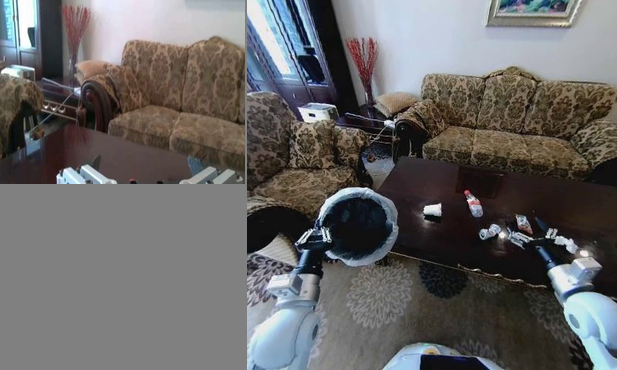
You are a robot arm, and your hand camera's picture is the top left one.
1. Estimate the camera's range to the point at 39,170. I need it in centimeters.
The point at 39,170 sits about 80.5 cm away.
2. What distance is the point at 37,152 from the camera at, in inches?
Somewhere near 36.6 in.
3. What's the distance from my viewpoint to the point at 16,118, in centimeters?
I'd estimate 132.6 cm.
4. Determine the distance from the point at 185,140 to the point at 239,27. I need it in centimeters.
~131.4 cm
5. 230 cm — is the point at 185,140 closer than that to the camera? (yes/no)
yes
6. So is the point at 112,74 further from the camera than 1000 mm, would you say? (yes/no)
yes
